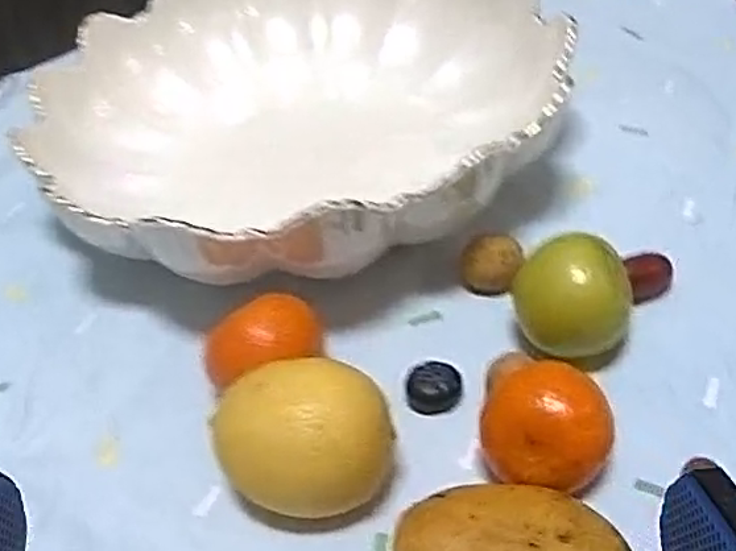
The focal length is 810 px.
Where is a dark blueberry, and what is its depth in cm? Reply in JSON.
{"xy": [433, 388], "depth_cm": 29.6}
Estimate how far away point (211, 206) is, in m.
0.406
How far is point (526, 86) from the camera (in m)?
0.400
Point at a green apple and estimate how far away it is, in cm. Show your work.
Location: (571, 295)
Edges: (551, 237), (592, 361)
Apparent span = √((592 − 551)² + (361 − 237)²) = 131 px
Actual span ≈ 4.9 cm
Distance = focal length × actual span ÷ apparent span = 810 × 4.9 ÷ 131 = 30.3 cm
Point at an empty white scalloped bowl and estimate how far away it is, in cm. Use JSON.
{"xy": [301, 117], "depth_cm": 46.0}
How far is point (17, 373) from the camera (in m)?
0.340
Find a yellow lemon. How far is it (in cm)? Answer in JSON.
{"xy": [304, 436], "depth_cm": 24.3}
